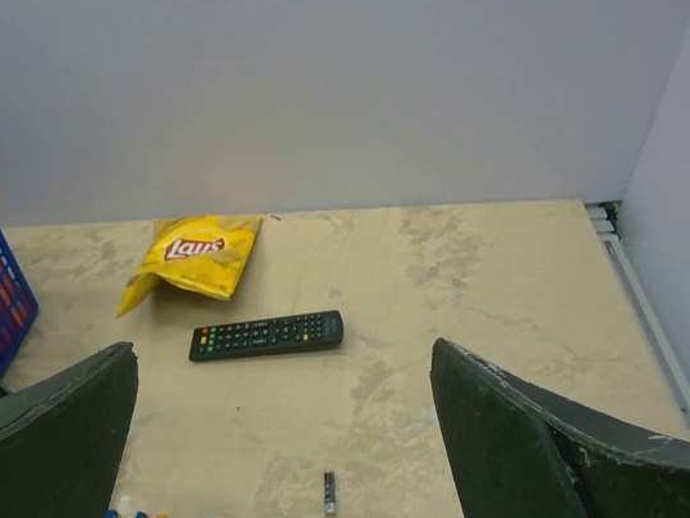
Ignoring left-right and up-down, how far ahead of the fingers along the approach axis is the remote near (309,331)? About 25.9 centimeters.
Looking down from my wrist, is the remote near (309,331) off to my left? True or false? False.
